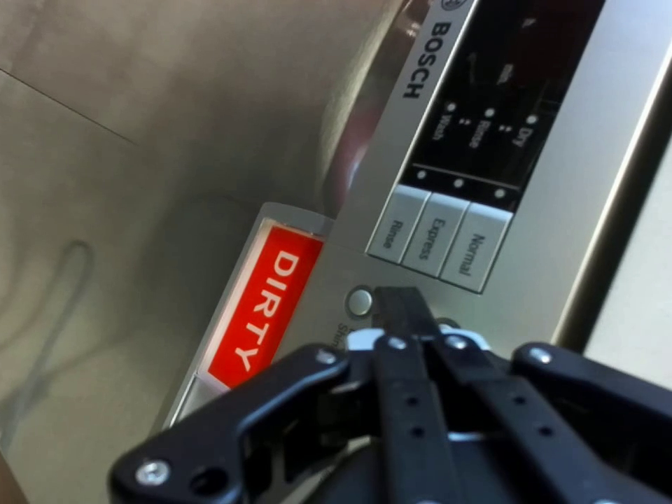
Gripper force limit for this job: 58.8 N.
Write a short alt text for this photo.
A robot gripper near the control panel of a Bosch appliance with a red sign attached.

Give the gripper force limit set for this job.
58.8 N

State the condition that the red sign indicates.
The red sign indicates that the contents are dirty.

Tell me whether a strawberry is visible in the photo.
No, there is no strawberry in the photo.

Roughly how far is the surface at <419, 68> from the red DIRTY sign seen at <265, 309> in the actual scene?
~4.8 inches

How far does the round silver button seen at <360, 302> sit from the dark display seen at <507, 92>?
About 3.7 inches.

